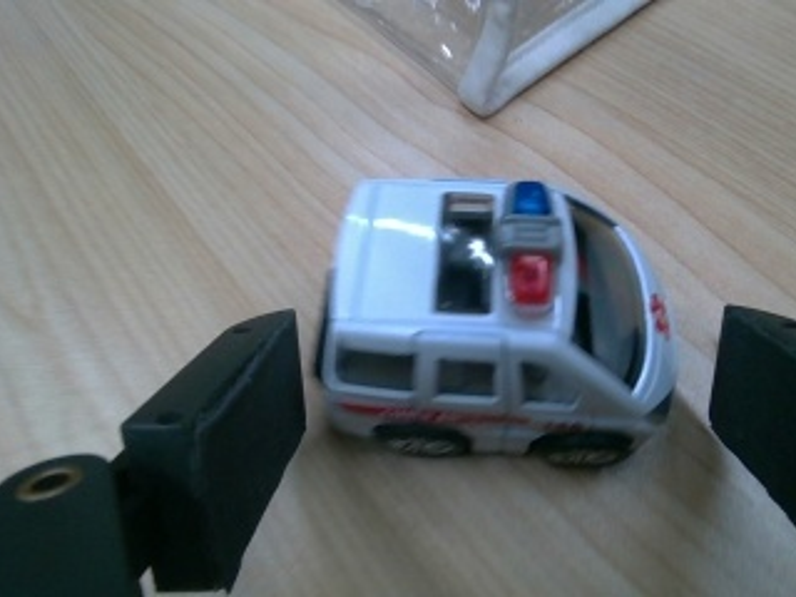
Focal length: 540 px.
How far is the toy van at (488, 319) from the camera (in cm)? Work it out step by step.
Real size: about 5.2 cm
Opposite edges: (324, 308), (669, 332)
Size in the image = sqrt((669 - 324)^2 + (332 - 308)^2) = 346 px
Distance = focal length * real size / size in the image = 540 * 5.2 / 346 = 8.1 cm
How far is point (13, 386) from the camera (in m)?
0.109
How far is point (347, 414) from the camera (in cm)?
8.4
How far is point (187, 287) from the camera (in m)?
0.120
